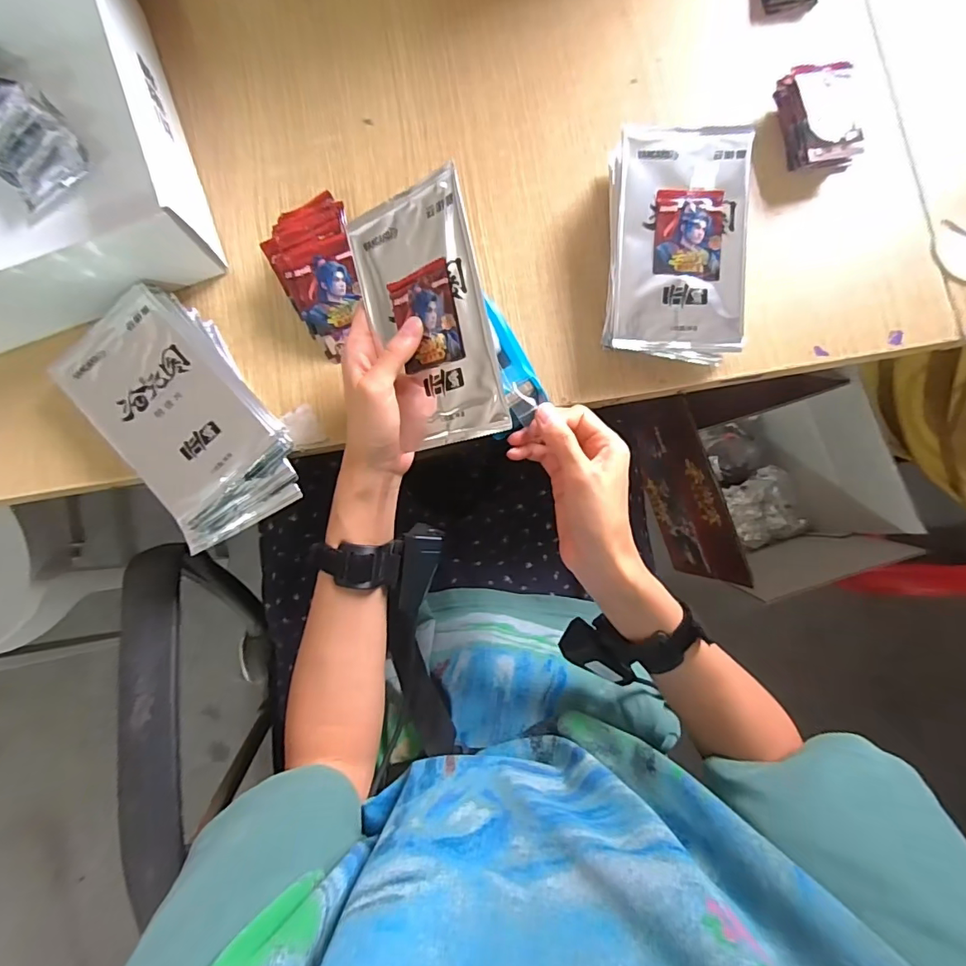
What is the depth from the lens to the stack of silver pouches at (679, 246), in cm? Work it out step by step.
Edge pixels: (682, 126), (668, 359)
Real size across the view: about 19.5 cm
Apparent size = sqrt((682 - 668)^2 + (359 - 126)^2) = 233 px
Focal length: about 490 px
Distance = focal length * real size / apparent size = 490 * 19.5 / 233 = 41.0 cm
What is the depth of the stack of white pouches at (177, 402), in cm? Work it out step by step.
Edge pixels: (102, 317), (263, 520)
Real size across the view: about 21.7 cm
Apparent size = sqrt((263 - 102)^2 + (520 - 317)^2) = 259 px
Distance = focal length * real size / apparent size = 490 * 21.7 / 259 = 41.1 cm
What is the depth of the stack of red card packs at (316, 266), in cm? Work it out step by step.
Edge pixels: (273, 227), (340, 353)
Real size across the view: about 12.2 cm
Apparent size = sqrt((340 - 273)^2 + (353 - 227)^2) = 143 px
Distance = focal length * real size / apparent size = 490 * 12.2 / 143 = 41.8 cm
